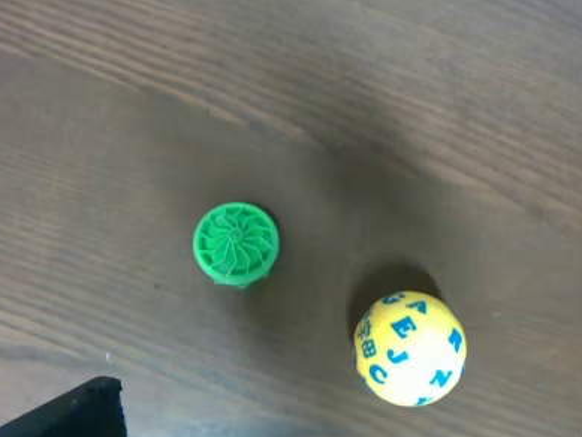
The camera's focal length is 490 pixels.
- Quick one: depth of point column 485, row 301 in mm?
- Somewhere near 328 mm.
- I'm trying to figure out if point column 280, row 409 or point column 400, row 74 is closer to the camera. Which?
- Point column 280, row 409 is nearer.
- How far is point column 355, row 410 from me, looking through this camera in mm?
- Approximately 299 mm.
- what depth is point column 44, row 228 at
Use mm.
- Approximately 327 mm.
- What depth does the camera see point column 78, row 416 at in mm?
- About 88 mm.
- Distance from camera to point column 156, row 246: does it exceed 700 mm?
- No
